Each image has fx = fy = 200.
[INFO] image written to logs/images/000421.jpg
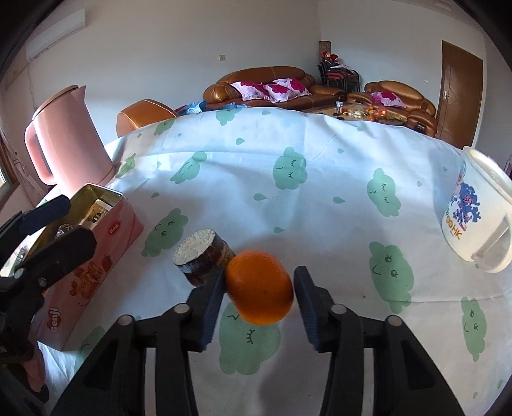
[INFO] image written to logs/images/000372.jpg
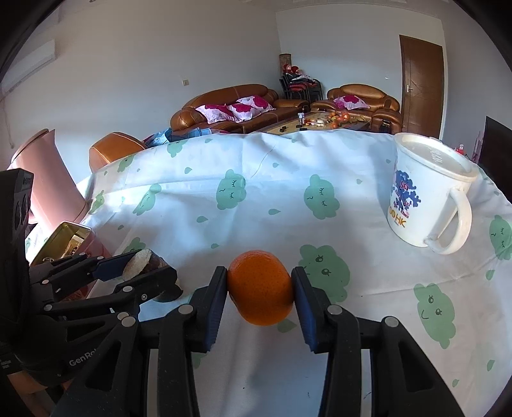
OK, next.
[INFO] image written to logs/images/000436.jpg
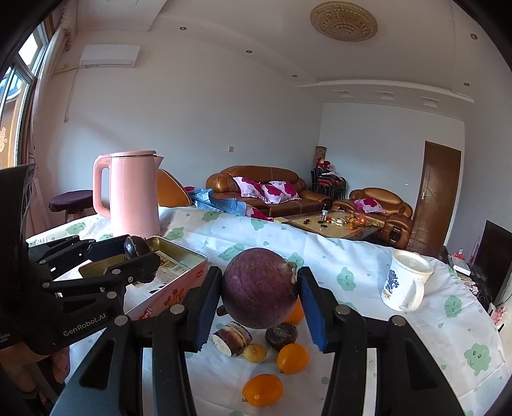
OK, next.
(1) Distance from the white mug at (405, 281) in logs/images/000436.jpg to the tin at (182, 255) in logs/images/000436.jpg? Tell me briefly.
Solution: It's about 42.3 cm.
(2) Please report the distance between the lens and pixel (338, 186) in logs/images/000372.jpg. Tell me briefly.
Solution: The depth is 23.7 cm.
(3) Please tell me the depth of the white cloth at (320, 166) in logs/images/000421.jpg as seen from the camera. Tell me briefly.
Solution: It's roughly 23.4 cm from the lens.
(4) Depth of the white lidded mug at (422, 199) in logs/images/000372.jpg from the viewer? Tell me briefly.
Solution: 12.7 cm or so.
